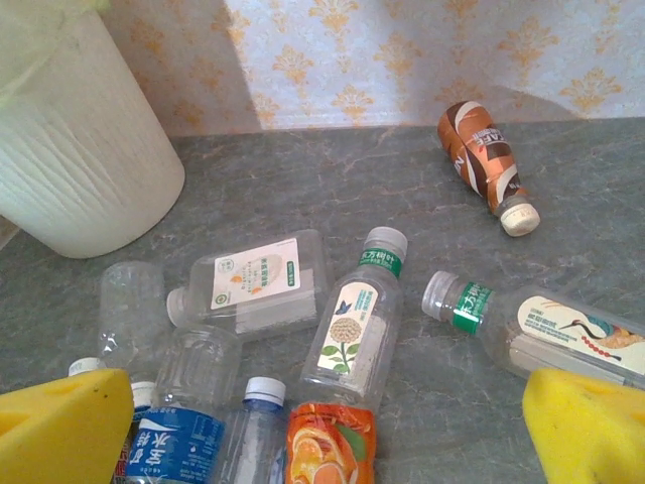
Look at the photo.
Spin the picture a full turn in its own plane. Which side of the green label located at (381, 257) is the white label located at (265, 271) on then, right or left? left
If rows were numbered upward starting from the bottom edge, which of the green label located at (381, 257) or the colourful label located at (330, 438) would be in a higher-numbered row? the green label
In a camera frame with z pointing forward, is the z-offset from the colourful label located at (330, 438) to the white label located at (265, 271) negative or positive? positive
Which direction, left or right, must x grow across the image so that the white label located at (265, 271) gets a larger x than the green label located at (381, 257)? left
